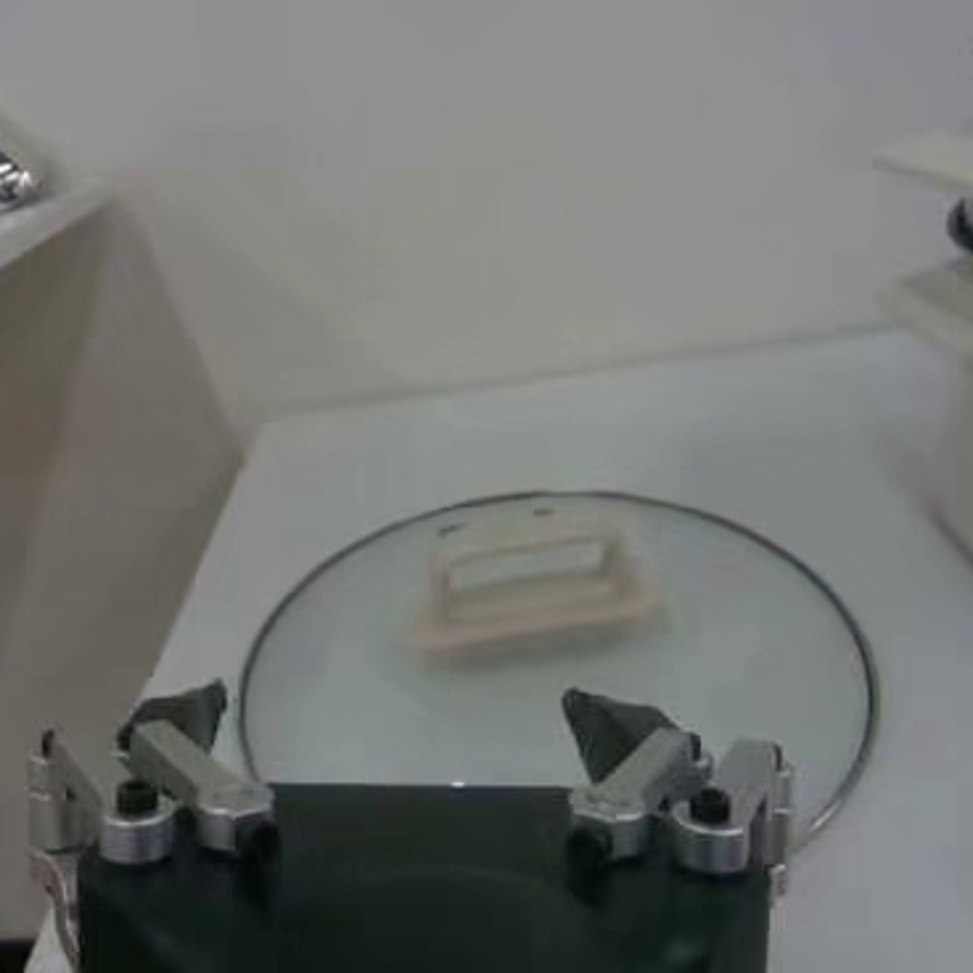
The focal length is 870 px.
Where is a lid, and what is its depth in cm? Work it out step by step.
Position in the image: (511, 598)
Opposite edges: (269, 618), (876, 685)
Size in pixels = √((876 − 269)² + (685 − 618)²) = 611 px
Physical size ≈ 28.2 cm
Depth = focal length × physical size ÷ size in pixels = 870 × 28.2 ÷ 611 = 40.2 cm
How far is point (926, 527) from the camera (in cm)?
43.1
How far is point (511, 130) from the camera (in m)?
0.591
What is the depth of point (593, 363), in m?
0.665
